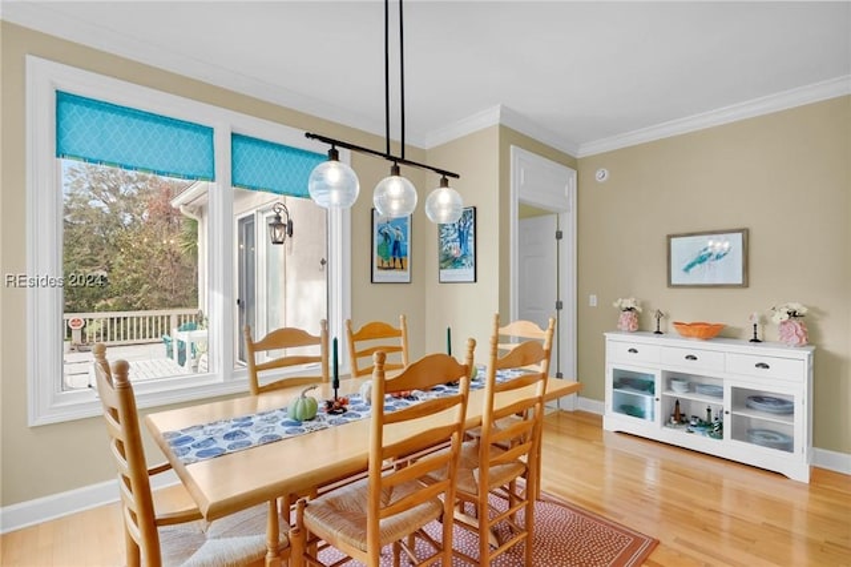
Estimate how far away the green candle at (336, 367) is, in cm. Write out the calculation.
Edges: (336, 337), (336, 399)
Real size ≈ 26.6 cm
Size in the image = 399 - 337 = 62 px
Focal length ≈ 420 px
Depth = focal length · real size / size in the image = 420 · 26.6 / 62 = 180.2 cm
